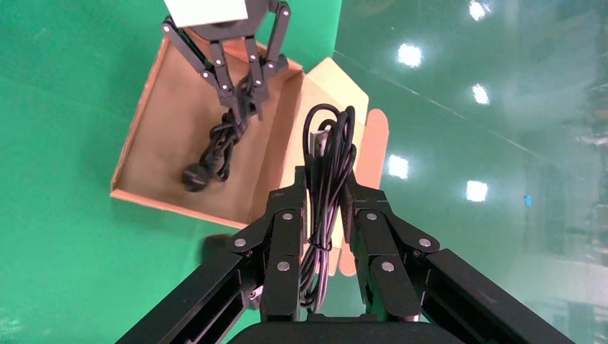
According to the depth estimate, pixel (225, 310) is 9.0 centimetres from the camera.
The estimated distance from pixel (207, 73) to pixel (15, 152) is 21.5 centimetres.
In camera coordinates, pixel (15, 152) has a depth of 31.3 centimetres.
